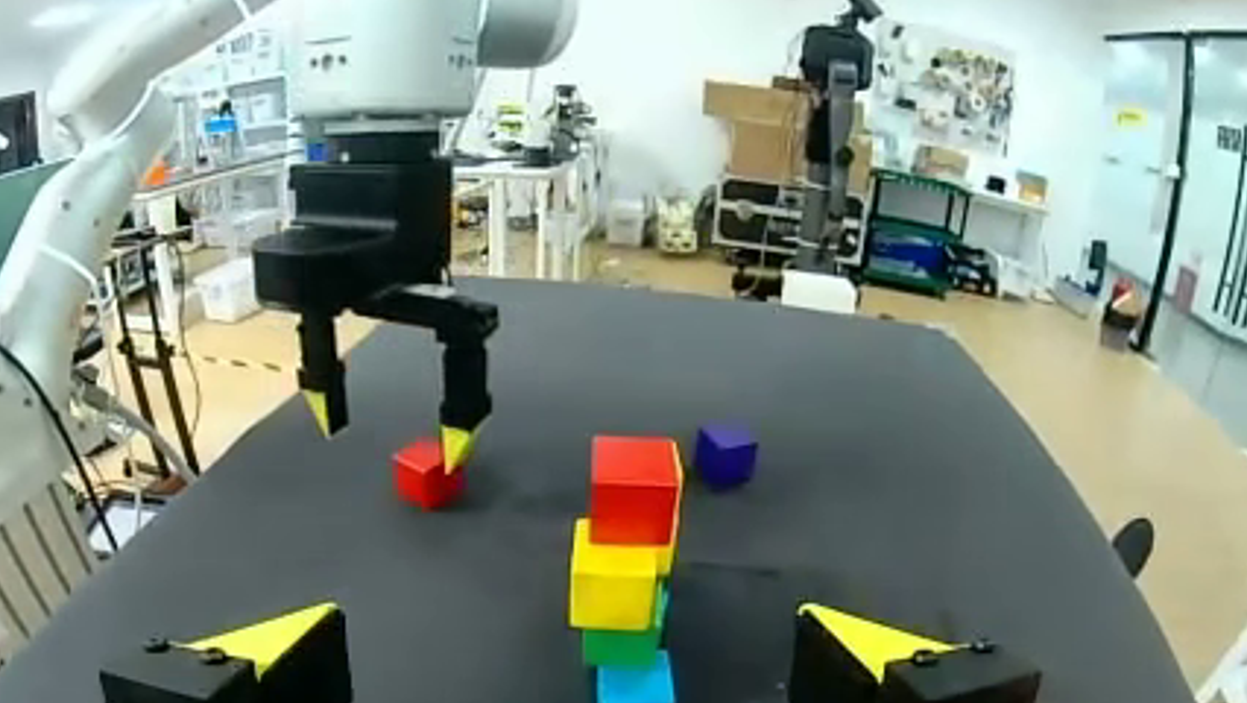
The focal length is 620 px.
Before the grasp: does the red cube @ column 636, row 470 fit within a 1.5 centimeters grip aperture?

Nope

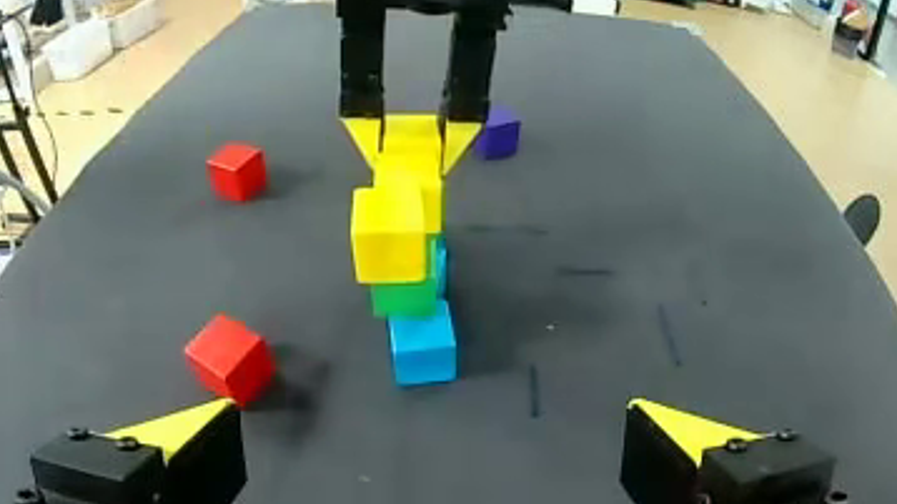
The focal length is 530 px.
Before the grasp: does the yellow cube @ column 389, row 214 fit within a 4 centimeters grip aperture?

Yep

